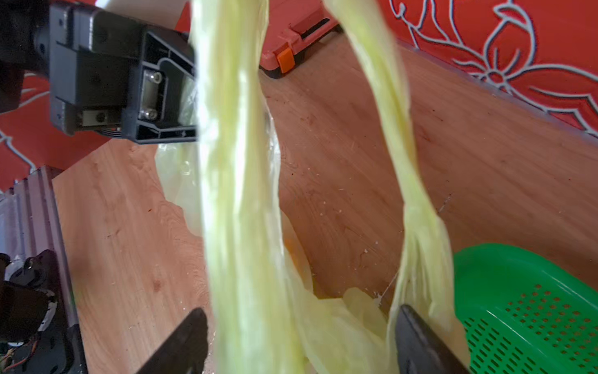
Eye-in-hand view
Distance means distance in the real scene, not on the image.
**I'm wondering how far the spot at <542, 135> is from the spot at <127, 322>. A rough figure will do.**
65cm

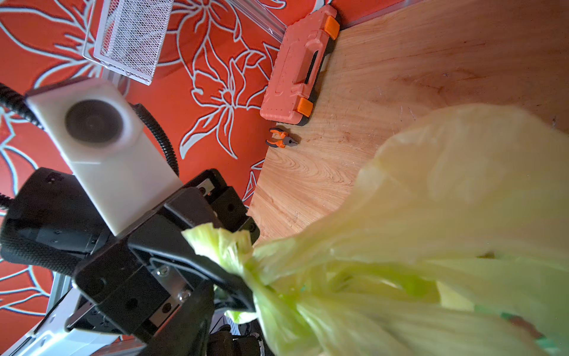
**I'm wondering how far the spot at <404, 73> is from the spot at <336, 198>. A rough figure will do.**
24cm

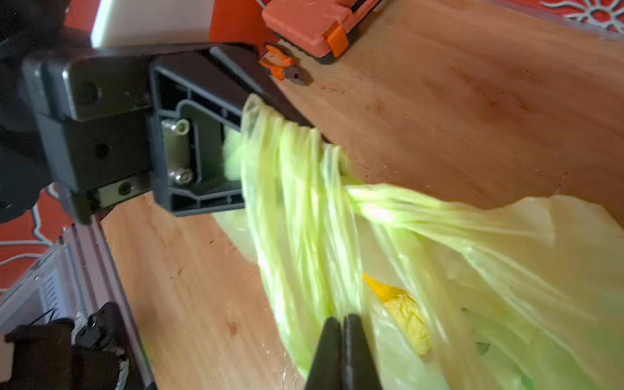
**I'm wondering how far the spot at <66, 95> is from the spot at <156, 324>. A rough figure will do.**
47cm

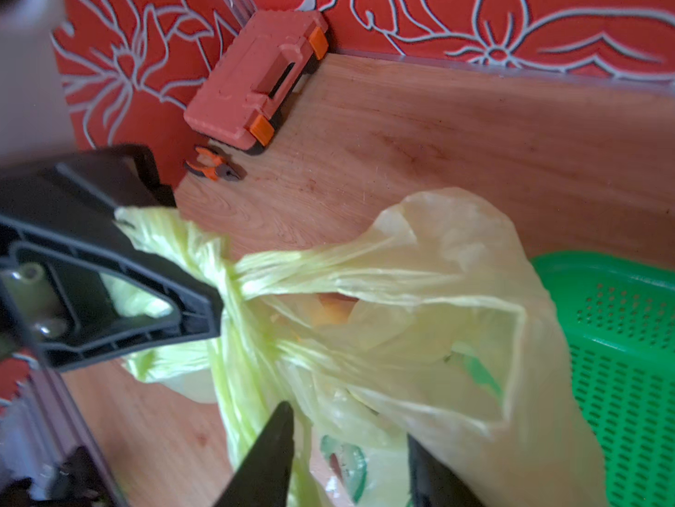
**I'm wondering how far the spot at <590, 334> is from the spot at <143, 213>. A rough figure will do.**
35cm

